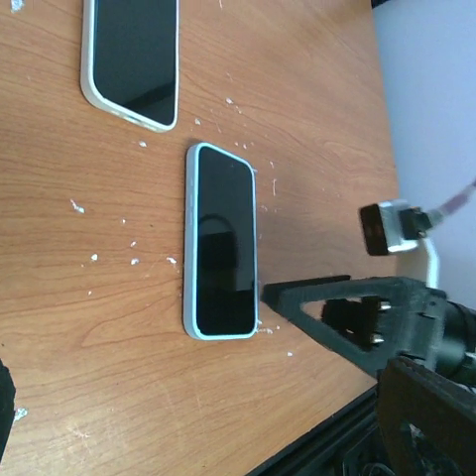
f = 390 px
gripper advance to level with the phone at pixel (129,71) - 0.21 m
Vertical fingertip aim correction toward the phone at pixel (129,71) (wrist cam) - up
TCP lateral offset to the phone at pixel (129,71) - left: 0.04 m
